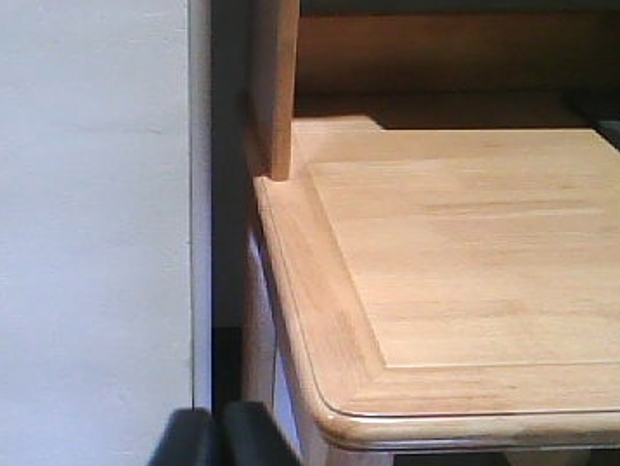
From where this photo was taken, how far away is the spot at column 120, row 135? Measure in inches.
That's 26.1 inches.

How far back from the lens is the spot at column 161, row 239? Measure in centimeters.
70.9 centimeters, roughly.

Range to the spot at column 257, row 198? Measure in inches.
27.3 inches from the camera.

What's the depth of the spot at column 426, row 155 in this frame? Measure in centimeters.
Estimated at 76.7 centimeters.

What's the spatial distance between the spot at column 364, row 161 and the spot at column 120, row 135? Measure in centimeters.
21.2 centimeters or so.

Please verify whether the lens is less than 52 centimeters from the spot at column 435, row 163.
Nope.

